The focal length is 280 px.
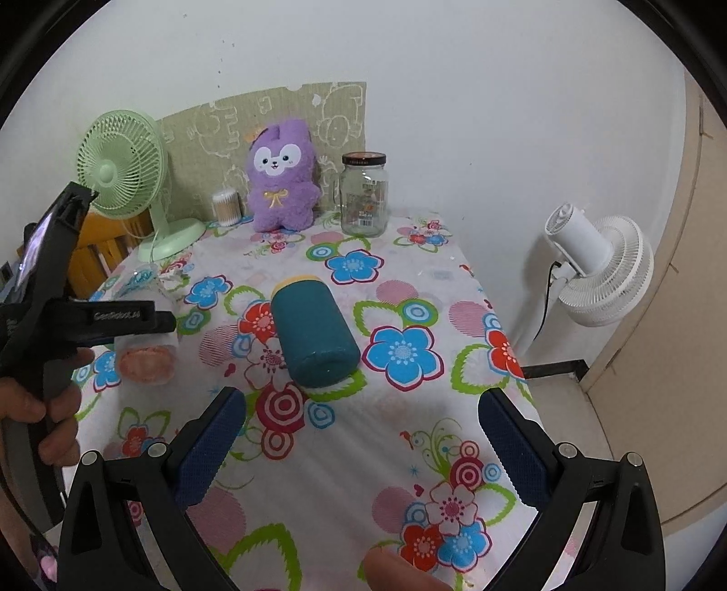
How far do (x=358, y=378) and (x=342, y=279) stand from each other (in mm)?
165

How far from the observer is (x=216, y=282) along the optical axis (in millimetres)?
385

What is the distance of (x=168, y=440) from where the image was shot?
195mm

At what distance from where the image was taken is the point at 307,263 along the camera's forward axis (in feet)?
1.37

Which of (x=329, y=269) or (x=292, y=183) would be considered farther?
(x=292, y=183)

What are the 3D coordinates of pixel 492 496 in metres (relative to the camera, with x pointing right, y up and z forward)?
(0.102, -0.145, 0.164)

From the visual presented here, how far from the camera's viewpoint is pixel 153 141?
30.1 cm

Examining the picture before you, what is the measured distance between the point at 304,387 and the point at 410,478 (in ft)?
0.40

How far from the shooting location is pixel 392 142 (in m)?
0.50

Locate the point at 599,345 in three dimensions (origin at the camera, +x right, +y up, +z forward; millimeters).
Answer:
(1098, -163, 941)

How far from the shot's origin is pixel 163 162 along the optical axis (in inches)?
13.40

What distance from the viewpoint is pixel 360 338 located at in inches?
11.73

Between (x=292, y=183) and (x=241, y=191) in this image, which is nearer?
(x=292, y=183)

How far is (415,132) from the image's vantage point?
1.580 feet

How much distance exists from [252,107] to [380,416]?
23.42 inches

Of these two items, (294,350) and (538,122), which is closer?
(294,350)

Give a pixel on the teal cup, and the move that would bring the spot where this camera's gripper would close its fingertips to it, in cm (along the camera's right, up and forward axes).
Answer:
[314, 331], offset (-4.2, 1.8, 10.6)

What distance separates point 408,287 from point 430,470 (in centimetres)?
23.5
